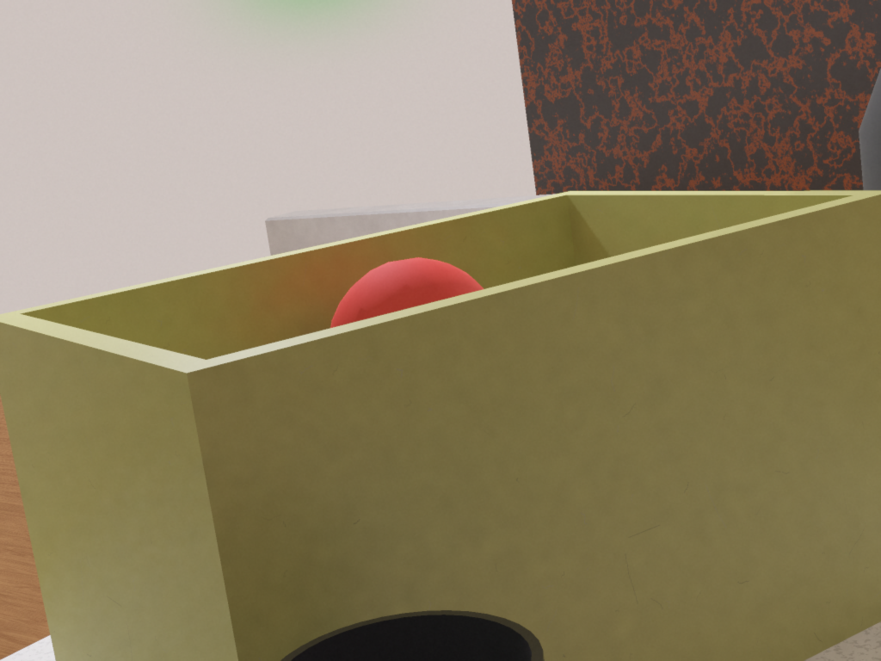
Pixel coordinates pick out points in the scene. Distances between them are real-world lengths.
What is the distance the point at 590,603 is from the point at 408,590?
7.5cm

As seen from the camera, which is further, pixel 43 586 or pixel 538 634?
pixel 43 586

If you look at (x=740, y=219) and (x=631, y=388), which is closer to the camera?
(x=631, y=388)

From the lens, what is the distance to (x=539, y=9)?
19.233ft

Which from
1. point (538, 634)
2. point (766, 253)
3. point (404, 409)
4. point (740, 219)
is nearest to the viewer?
point (404, 409)

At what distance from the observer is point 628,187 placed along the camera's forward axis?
5.654 m

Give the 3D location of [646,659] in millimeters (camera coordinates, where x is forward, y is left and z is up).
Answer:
(480, -72, -115)

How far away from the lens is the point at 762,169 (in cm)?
503.5

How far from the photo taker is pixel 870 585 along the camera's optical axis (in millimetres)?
544

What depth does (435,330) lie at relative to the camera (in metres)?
0.419

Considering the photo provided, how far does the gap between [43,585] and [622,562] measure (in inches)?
9.53

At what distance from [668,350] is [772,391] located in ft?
0.180

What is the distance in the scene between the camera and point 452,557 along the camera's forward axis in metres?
0.430

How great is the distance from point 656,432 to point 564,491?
43 mm

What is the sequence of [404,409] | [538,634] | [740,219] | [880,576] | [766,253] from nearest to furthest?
[404,409] < [538,634] < [766,253] < [880,576] < [740,219]

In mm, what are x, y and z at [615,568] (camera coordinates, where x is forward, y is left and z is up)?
(468, -60, -81)

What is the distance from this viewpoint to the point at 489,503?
17.16 inches

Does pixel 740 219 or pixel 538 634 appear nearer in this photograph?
pixel 538 634

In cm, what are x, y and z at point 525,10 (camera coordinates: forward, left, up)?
(594.3, -36.8, 138.9)

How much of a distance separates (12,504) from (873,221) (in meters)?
3.587

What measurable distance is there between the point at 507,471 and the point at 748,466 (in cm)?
11.0

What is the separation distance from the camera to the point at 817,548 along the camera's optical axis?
1.723 ft

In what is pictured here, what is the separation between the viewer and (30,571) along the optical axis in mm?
3223
